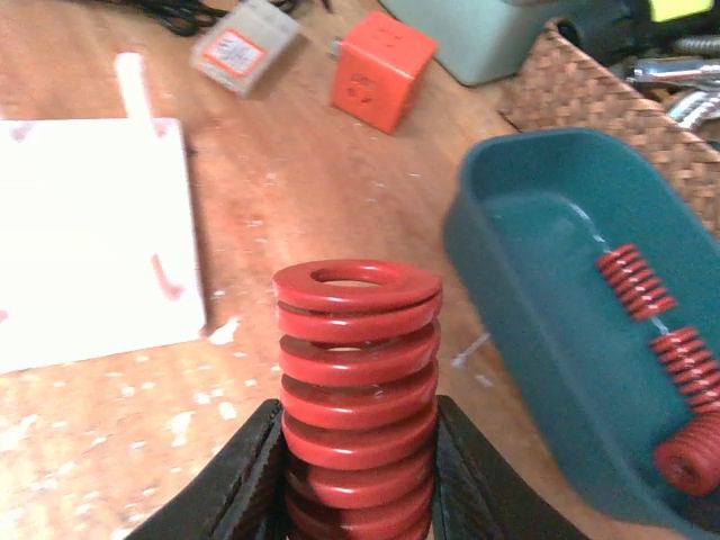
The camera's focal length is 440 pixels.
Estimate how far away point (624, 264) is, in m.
0.309
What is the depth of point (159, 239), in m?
0.254
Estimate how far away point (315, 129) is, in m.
0.345
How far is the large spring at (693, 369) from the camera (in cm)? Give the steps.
Real size ≈ 2.8 cm
Edge pixels: (673, 382), (712, 358)
Apparent size = √((712 − 673)² + (382 − 358)²) = 46 px
Distance from the camera = focal length × real size / apparent size = 440 × 2.8 / 46 = 26.8 cm
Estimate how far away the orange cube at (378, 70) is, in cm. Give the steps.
Real size ≈ 7.8 cm
Edge pixels: (356, 116), (402, 23)
Apparent size = √((402 − 356)² + (116 − 23)²) = 104 px
Distance from the camera = focal length × real size / apparent size = 440 × 7.8 / 104 = 33.0 cm
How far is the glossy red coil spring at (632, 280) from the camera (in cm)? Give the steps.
Real size ≈ 5.1 cm
Edge pixels: (612, 252), (657, 313)
Apparent size = √((657 − 612)² + (313 − 252)²) = 76 px
Distance from the camera = focal length × real size / apparent size = 440 × 5.1 / 76 = 29.5 cm
